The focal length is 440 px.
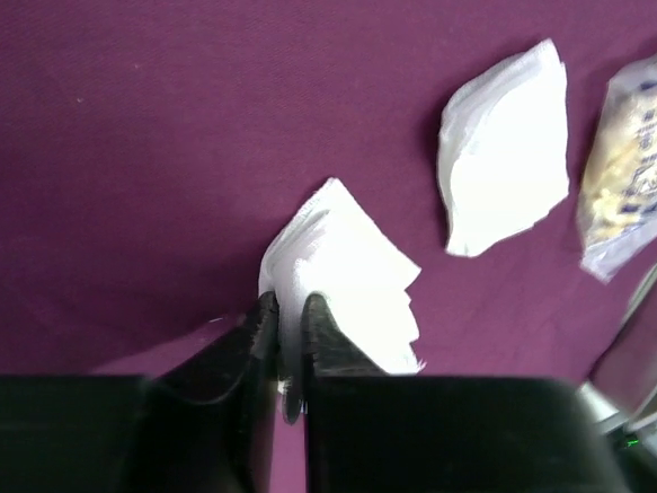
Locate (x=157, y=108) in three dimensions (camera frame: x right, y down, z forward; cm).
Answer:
(-4.1, -3.3, 10.4)

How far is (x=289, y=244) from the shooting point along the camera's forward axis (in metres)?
0.14

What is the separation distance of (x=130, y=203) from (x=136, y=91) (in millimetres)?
28

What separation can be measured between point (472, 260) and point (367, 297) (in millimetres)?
68

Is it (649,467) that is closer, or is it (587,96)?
(587,96)

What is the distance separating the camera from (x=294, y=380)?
0.13 metres

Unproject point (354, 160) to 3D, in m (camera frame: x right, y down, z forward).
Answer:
(0.008, -0.027, 0.141)

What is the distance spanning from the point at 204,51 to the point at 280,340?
0.268 feet

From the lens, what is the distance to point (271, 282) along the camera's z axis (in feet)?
0.47

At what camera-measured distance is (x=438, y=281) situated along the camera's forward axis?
0.20 metres

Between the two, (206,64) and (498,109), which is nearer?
(206,64)

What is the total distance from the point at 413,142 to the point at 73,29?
101 millimetres

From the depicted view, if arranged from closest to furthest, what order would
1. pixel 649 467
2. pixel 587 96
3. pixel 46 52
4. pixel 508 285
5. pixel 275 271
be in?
pixel 46 52
pixel 275 271
pixel 587 96
pixel 508 285
pixel 649 467

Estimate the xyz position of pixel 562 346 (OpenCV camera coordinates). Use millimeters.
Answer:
(162, 70, 310)

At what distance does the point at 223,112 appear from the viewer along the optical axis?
0.11 m

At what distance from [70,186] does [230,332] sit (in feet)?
0.17

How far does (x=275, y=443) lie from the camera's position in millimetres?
198

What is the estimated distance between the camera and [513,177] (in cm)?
16.3

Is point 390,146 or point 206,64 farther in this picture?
point 390,146

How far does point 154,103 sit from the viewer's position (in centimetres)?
10.3

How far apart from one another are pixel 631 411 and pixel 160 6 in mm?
404

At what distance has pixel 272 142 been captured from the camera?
0.405 ft

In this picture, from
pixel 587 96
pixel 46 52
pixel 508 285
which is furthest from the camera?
pixel 508 285
